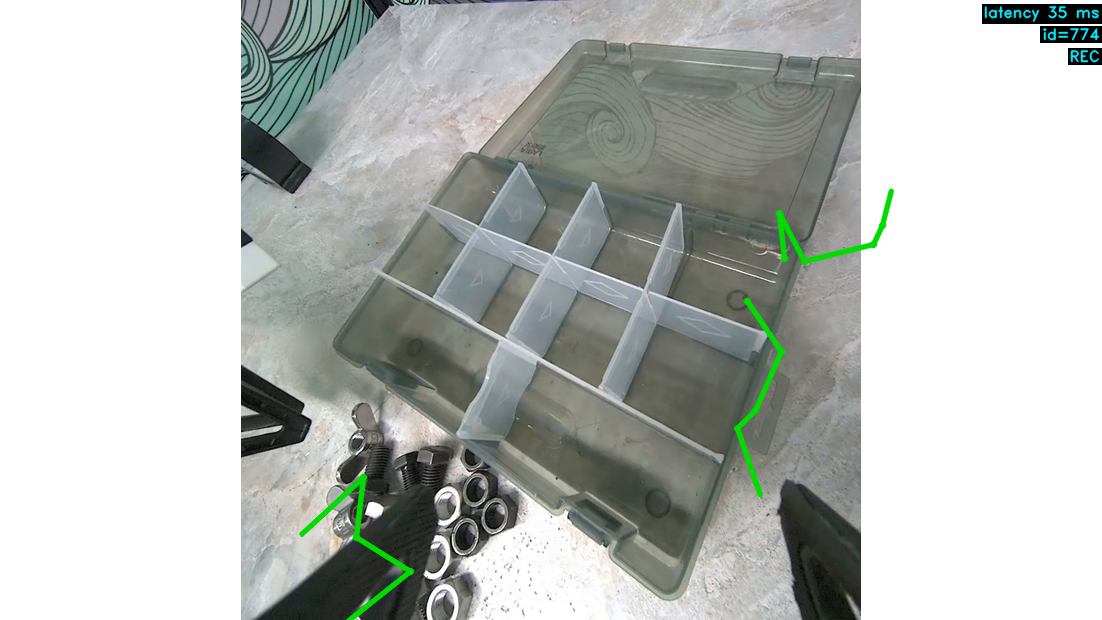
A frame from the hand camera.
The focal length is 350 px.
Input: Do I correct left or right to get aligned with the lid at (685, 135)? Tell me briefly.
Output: Right for the lid at (685, 135).
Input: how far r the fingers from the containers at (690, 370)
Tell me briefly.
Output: Around 163 mm, I'd say.
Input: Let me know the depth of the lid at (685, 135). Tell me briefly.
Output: Roughly 332 mm.
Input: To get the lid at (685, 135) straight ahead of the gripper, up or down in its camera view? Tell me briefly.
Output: Go up.
